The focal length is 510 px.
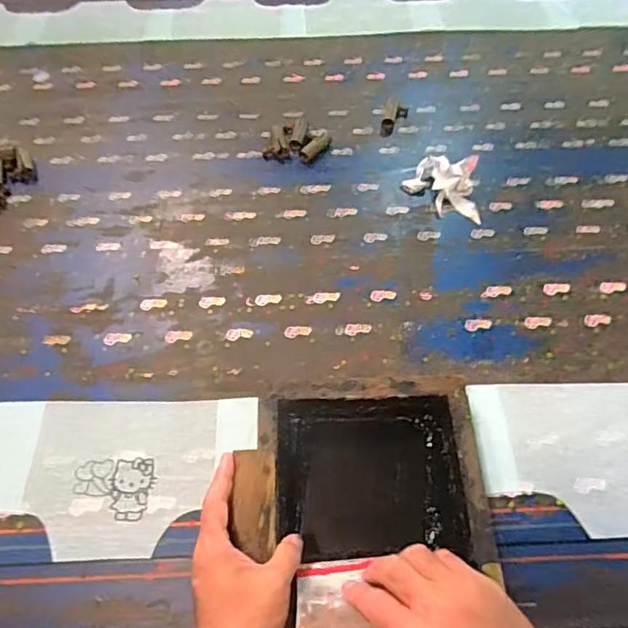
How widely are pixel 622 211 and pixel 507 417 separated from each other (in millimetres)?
405

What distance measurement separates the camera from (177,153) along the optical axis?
846mm

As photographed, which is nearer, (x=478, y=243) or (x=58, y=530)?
(x=58, y=530)

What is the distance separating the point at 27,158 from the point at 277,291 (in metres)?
0.496

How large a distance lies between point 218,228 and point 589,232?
1.772 ft

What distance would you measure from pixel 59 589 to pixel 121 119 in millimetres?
737

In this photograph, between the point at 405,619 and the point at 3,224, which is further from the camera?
the point at 3,224

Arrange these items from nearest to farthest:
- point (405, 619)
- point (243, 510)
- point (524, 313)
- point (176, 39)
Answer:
point (405, 619) → point (243, 510) → point (524, 313) → point (176, 39)

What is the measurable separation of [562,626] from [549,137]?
0.714m

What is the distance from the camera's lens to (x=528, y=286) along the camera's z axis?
0.685m

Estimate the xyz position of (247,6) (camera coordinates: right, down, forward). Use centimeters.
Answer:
(-14.1, -65.0, 107.7)

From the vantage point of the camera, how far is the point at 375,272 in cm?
69.8

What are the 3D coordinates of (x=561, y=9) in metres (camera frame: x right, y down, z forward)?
(0.535, -0.657, 1.098)

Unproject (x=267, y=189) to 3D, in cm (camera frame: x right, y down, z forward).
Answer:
(-7.3, -19.3, 78.9)

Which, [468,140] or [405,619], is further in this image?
[468,140]

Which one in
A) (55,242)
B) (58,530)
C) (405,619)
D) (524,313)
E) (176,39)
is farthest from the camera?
(176,39)

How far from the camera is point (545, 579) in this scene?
0.508 metres

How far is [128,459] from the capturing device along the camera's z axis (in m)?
0.560

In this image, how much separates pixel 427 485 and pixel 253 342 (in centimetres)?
26.4

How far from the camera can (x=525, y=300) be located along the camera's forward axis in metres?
0.671

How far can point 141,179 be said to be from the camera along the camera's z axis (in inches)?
32.05

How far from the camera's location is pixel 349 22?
41.66 inches

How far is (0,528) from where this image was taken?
20.64 inches
